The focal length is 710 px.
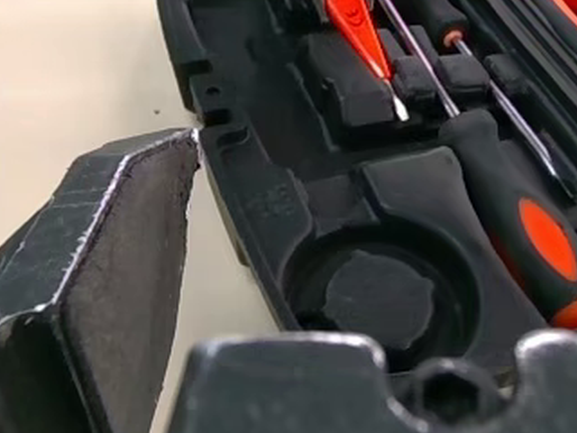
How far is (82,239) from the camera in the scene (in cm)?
6.8

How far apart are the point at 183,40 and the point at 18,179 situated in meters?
0.08

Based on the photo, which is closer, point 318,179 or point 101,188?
point 101,188

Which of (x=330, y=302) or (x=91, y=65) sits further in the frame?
(x=91, y=65)

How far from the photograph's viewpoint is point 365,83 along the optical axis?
10.58 inches

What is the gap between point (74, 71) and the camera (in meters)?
0.29

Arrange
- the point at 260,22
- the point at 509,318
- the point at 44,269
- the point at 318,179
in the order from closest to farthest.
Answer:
the point at 44,269 → the point at 509,318 → the point at 318,179 → the point at 260,22

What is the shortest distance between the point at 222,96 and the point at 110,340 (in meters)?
0.19

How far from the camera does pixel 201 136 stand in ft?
0.79

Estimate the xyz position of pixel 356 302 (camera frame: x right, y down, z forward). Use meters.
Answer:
(0.020, 0.025, 0.213)

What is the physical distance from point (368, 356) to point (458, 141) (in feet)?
0.68

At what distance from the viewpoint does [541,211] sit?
8.94 inches

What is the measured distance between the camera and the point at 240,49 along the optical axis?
29.9cm

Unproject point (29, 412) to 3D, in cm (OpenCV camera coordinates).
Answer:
(-2.1, 1.6, 6.4)

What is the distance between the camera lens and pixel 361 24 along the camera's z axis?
0.29 meters

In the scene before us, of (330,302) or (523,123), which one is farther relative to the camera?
(523,123)

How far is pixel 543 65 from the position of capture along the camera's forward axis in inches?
10.75

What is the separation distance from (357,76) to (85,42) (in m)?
0.12

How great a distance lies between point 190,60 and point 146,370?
0.20 metres

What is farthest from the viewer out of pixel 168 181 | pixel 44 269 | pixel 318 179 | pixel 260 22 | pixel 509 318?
pixel 260 22

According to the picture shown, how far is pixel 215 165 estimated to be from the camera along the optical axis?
0.23 m

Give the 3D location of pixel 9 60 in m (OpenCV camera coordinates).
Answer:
(-0.113, -0.064, 0.298)

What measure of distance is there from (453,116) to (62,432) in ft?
0.73
